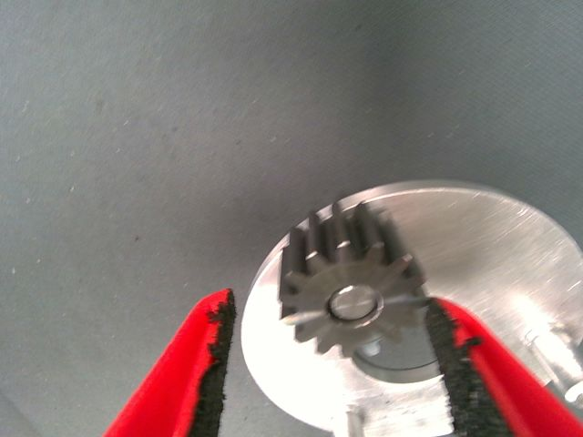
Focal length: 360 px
Give me the direct distance from the gear @ <351, 291> to the spot at pixel <508, 340>. Round it. Best guess: 4 inches.
Tell me which of the gear @ <351, 291> and the spot at pixel <402, 391> is more distant from the lens. I think the spot at pixel <402, 391>.
So how far away from us is the spot at pixel <95, 110> in this picture? Round it. It's roughly 4 inches from the lens.
Need depth of the spot at pixel <494, 114> from the camera. Round it. That's 4 inches.
How far from the camera would you say the spot at pixel <291, 215> is? Round it. 5 inches.
how far away is the spot at pixel <508, 340> from the camera in this shot
Round it. Close to 6 inches.
